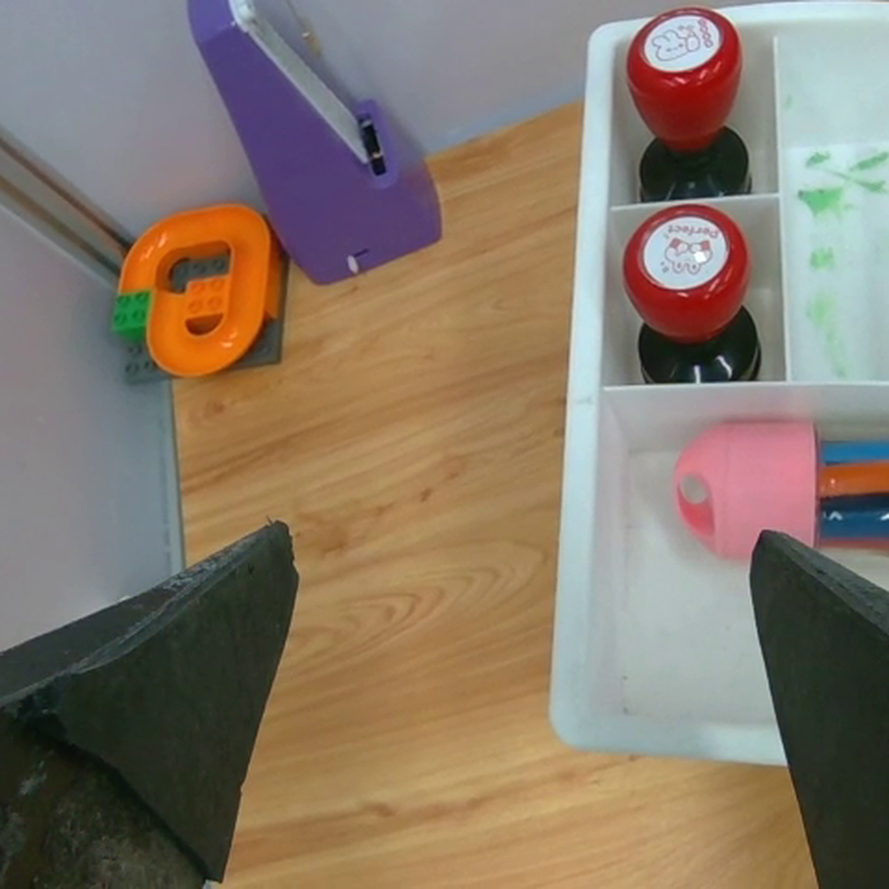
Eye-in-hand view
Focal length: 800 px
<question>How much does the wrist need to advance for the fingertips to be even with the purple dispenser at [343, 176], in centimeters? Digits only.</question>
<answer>38.8</answer>
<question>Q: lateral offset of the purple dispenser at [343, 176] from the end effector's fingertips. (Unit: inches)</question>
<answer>4.8 left</answer>
